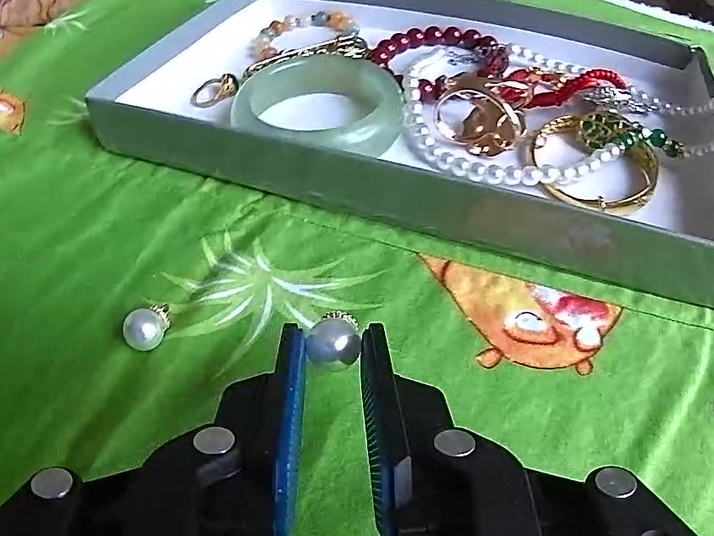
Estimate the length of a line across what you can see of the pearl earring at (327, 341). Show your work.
Real size ≈ 1.2 cm
Opposite edges: (305, 341), (360, 341)
Apparent size = 360 - 305 = 55 px
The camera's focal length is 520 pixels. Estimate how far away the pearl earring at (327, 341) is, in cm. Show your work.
Distance from the camera = focal length * real size / apparent size = 520 * 1.2 / 55 = 11.3 cm
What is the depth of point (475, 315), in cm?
16.3
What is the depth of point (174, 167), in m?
0.226
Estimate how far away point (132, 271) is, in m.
0.187
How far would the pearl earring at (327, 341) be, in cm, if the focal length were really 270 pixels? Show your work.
Distance from the camera = focal length * real size / apparent size = 270 * 1.2 / 55 = 5.9 cm
